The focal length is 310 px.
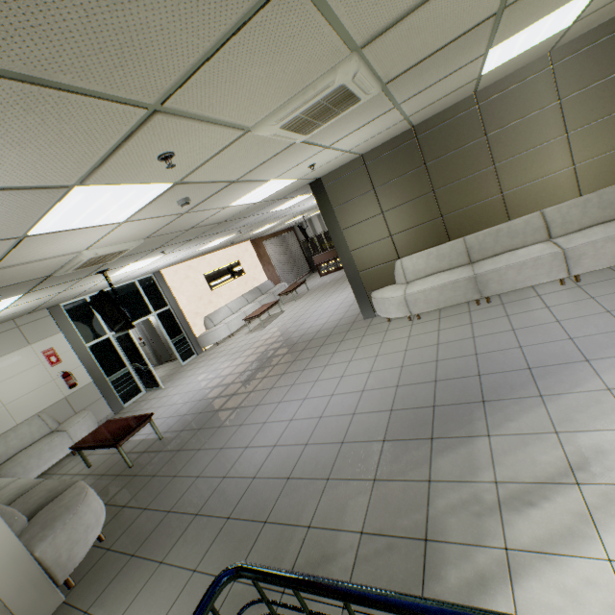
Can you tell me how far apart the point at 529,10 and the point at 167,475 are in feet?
21.9

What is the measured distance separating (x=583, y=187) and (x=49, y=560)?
8482mm

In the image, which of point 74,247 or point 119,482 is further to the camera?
point 119,482

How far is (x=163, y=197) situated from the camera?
11.1ft

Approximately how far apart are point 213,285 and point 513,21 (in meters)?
11.6

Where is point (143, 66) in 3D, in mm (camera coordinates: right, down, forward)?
(-765, -1124, 1436)

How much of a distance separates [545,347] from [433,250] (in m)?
2.89

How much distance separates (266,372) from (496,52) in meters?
6.15

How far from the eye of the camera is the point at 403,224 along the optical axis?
20.3 feet

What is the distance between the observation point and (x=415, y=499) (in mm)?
2523

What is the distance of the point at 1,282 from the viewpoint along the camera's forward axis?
387cm

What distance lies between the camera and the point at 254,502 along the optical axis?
3244 mm

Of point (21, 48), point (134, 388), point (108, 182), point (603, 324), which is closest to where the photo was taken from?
point (21, 48)

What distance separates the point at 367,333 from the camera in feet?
20.8

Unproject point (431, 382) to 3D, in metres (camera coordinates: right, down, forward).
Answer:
(1.57, 0.95, 3.89)

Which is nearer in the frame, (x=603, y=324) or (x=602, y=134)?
(x=603, y=324)

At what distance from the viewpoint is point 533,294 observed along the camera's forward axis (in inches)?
195

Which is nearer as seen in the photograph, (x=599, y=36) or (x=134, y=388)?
(x=599, y=36)

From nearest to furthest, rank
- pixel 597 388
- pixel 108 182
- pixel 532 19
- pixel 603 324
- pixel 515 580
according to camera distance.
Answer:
pixel 515 580, pixel 108 182, pixel 597 388, pixel 532 19, pixel 603 324

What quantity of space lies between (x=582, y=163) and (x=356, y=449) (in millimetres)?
5563

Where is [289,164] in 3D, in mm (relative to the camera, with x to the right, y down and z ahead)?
(-251, -2018, 4348)

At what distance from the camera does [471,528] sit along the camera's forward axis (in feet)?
7.06

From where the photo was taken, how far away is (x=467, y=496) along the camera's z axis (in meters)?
2.37
